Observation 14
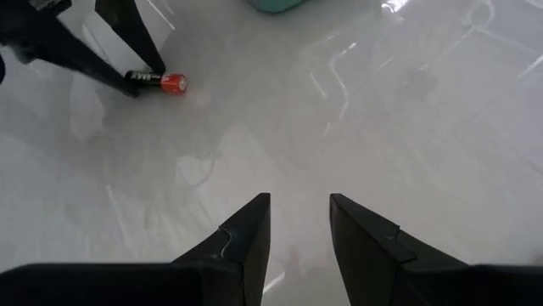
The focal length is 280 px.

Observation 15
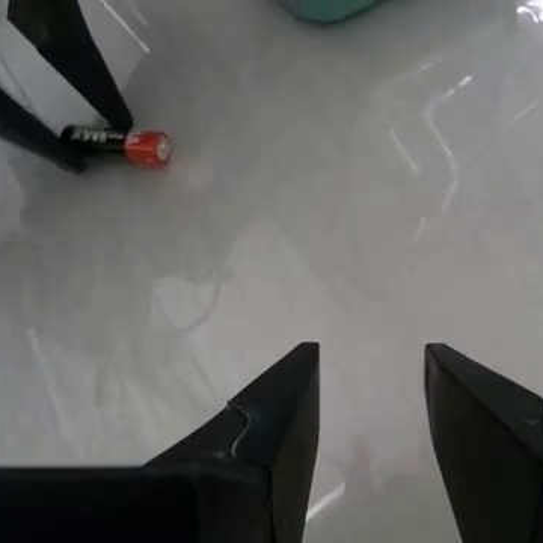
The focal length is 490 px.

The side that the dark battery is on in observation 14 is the left.
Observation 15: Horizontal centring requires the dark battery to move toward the right.
